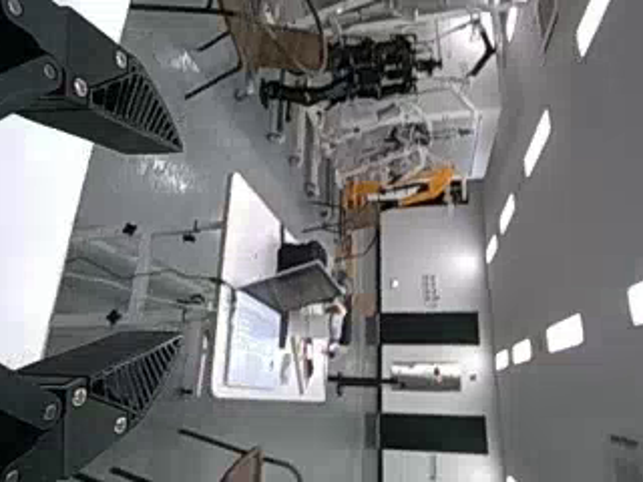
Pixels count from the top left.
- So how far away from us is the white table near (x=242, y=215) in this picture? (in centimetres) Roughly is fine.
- Depth: 124 centimetres.
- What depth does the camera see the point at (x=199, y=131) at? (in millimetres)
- Looks like 2507 millimetres.
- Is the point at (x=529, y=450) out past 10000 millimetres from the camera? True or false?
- false
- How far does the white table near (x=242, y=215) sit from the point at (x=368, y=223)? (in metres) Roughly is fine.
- Roughly 3.84 metres in a straight line.
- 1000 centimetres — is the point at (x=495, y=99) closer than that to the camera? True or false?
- true
